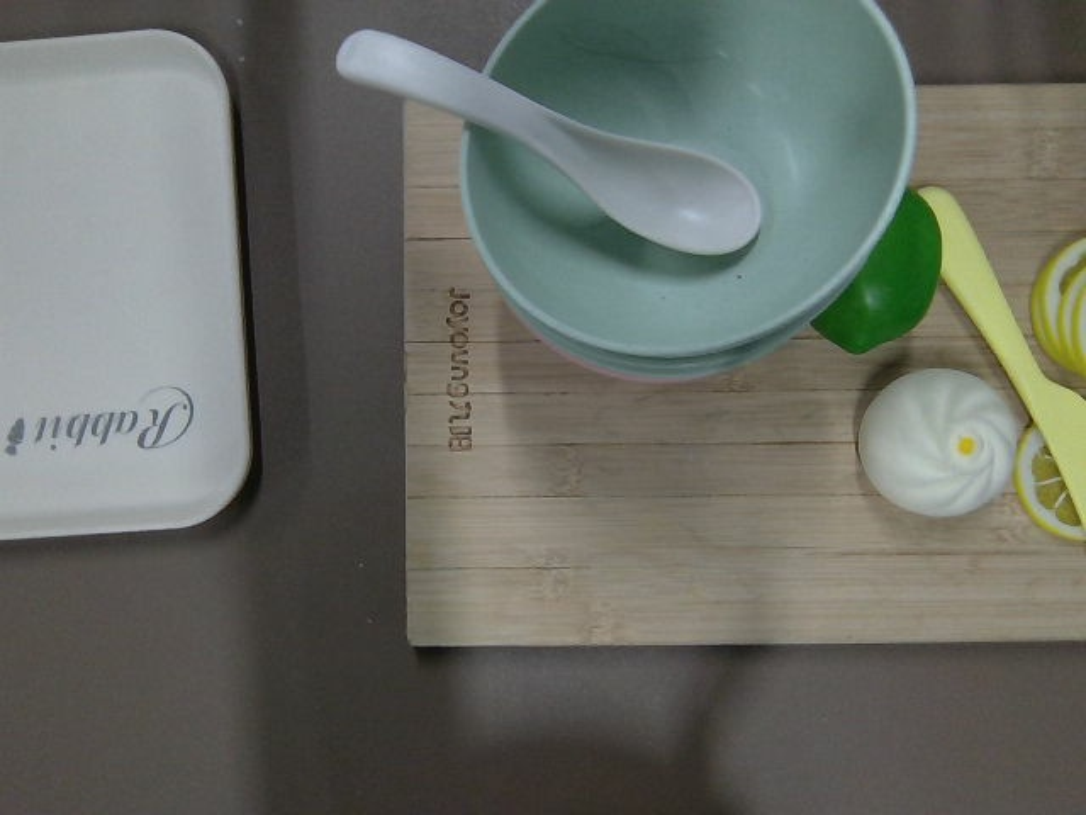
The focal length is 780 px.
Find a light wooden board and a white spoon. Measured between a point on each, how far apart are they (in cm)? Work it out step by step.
Light wooden board: pixel (679, 544), depth ≈ 34.1 cm
White spoon: pixel (577, 162), depth ≈ 26.7 cm
Offset across the image ≈ 15.1 cm
Depth offset = 34.1 − 26.7 = 7.4 cm
Distance = √(offset across the image² + depth offset²) = √(15.1² + 7.4²) = 16.8 cm
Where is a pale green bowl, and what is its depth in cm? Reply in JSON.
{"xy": [815, 255], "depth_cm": 25.3}
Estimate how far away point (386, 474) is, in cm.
35.4
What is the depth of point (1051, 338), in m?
0.33
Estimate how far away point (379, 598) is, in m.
0.35
